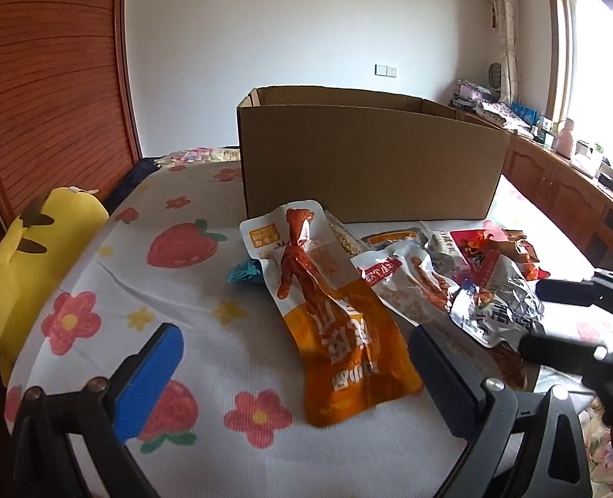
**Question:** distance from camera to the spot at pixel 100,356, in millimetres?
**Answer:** 141 millimetres

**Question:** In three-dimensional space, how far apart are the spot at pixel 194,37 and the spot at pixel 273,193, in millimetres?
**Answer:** 1946 millimetres

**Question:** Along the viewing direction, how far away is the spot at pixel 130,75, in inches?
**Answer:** 55.8 inches

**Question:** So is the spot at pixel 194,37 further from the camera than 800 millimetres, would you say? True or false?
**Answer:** true

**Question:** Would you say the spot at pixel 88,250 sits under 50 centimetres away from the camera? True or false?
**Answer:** true

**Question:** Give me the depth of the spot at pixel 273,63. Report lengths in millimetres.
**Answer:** 1568 millimetres

